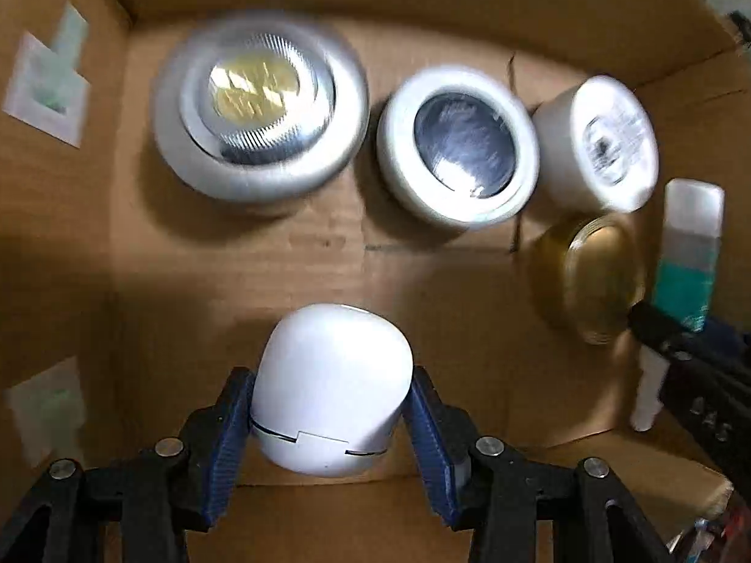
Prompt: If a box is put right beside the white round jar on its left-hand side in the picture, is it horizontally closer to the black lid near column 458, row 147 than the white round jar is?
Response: Yes

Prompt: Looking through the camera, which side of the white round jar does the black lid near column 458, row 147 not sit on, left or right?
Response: Right

